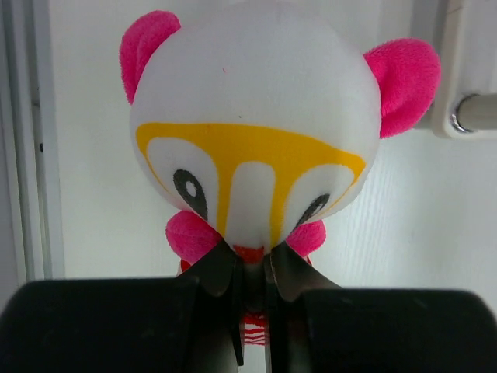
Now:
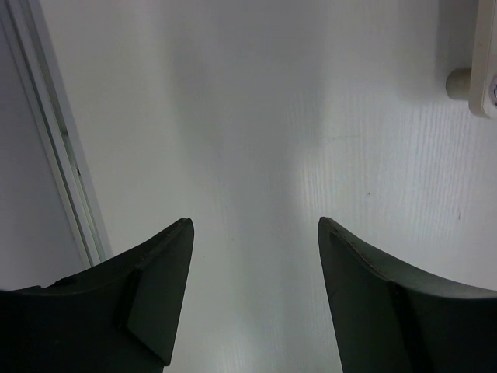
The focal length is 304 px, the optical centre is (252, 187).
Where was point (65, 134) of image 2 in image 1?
[36, 106]
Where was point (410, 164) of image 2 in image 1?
[377, 181]
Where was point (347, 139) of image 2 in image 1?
hidden
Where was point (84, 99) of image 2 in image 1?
[70, 72]
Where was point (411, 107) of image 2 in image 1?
hidden
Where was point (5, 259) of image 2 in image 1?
out of view
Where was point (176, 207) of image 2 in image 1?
[148, 199]
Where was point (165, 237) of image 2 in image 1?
on the gripper
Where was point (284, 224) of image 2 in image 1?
hidden
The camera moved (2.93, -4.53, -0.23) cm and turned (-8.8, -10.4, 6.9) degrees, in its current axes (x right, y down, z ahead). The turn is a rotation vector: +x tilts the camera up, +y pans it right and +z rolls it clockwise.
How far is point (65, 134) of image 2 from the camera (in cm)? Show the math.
Match in image 1: (36, 106)
Lens distortion: small
Without the rotation = (36, 106) rotated by (8.8, 10.4, -6.9) degrees = (93, 88)
Disparity in y = 88 - 134 = -46 px
Pixels from centre = 88 - 187 = -99 px
Depth = (focal length * move down - pixels from centre * move ahead) / disparity = (304 * (-4.53) - (-99) * (-0.23)) / (-46) = (-1377.12 - 22.77) / (-46) = -1399.89 / (-46) = 30.4 cm
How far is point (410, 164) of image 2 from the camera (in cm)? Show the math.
Match in image 1: (377, 181)
Lens distortion: small
Without the rotation = (377, 181) rotated by (8.8, 10.4, -6.9) degrees = (446, 110)
Disparity in y = 110 - 164 = -54 px
Pixels from centre = 110 - 187 = -77 px
Depth = (focal length * move down - pixels from centre * move ahead) / disparity = (304 * (-4.53) - (-77) * (-0.23)) / (-54) = (-1377.12 - 17.71) / (-54) = -1394.83 / (-54) = 25.8 cm
